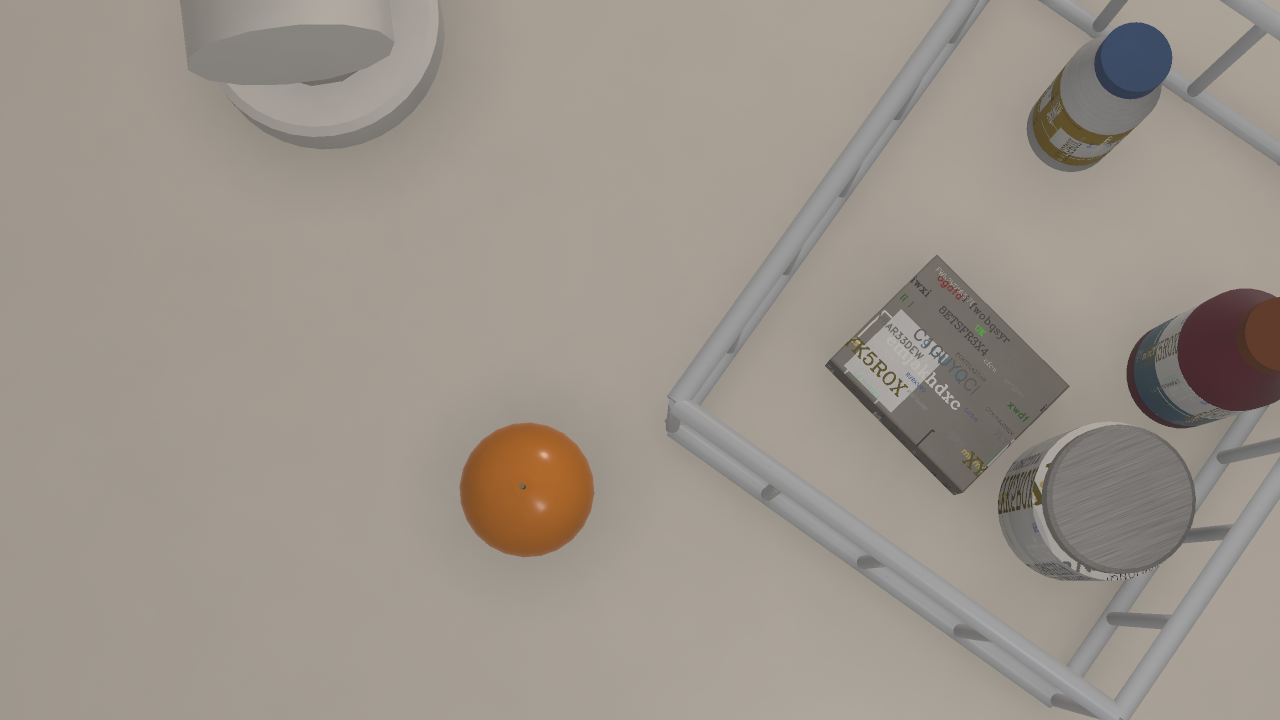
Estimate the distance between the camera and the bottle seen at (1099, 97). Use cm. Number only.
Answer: 86.8
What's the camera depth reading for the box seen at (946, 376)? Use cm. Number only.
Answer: 93.5
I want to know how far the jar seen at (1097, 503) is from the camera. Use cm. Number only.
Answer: 84.7
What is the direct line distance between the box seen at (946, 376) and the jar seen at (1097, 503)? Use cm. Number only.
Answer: 11.4
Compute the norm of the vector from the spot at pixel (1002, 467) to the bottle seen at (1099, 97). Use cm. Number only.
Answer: 19.1
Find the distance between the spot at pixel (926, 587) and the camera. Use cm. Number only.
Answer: 82.1
